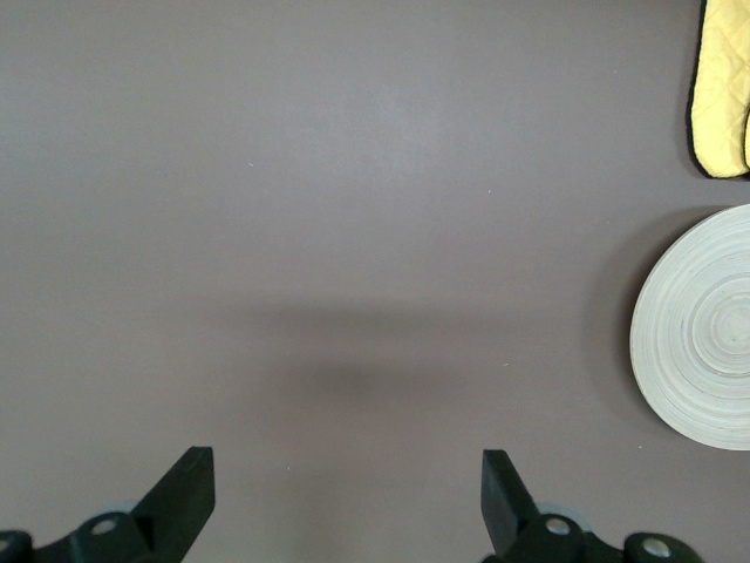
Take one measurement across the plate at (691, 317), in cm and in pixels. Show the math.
True span ≈ 25.0 cm
Edge pixels: (690, 230), (690, 436)
Span in pixels = 436 - 230 = 206 px
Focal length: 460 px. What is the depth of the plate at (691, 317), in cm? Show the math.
Depth = focal length · true span / span in pixels = 460 · 25.0 / 206 = 55.8 cm
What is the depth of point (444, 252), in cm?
54.0
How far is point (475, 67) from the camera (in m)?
0.508
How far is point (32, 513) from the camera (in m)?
0.610
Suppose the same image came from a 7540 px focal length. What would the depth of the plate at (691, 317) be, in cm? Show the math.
Depth = focal length · true span / span in pixels = 7540 · 25.0 / 206 = 915.0 cm
